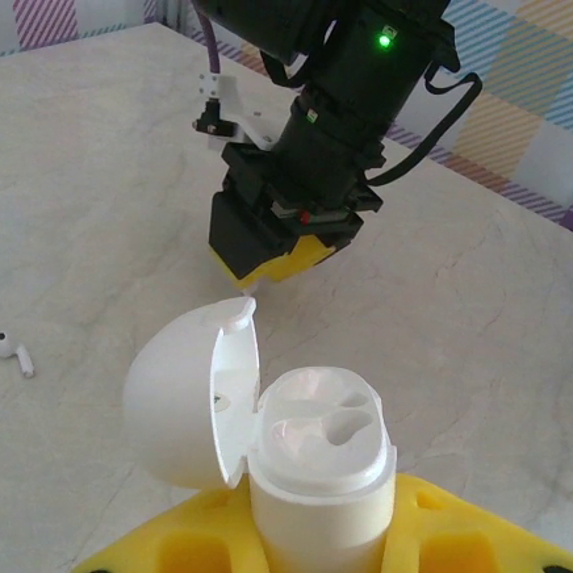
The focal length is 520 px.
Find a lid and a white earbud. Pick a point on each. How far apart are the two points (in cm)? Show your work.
Lid: pixel (192, 380), depth ≈ 6.5 cm
White earbud: pixel (5, 347), depth ≈ 31.0 cm
Gap across the image ≈ 17.5 cm
Depth gap = 31.0 − 6.5 = 24.5 cm
Straight-line distance = √(gap across the image² + depth gap²) = √(17.5² + 24.5²) = 30.1 cm
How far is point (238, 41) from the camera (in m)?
0.765
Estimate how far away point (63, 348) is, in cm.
32.9
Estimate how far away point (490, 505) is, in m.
0.330
